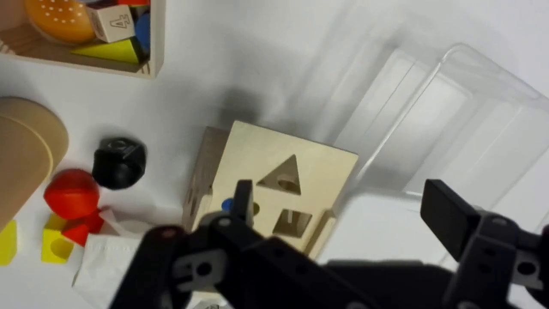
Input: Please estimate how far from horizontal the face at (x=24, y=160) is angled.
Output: ~88 degrees
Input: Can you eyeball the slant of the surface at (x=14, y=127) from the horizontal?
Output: ~85 degrees
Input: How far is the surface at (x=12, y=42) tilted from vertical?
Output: ~8 degrees
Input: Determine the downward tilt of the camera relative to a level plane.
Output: ~58 degrees
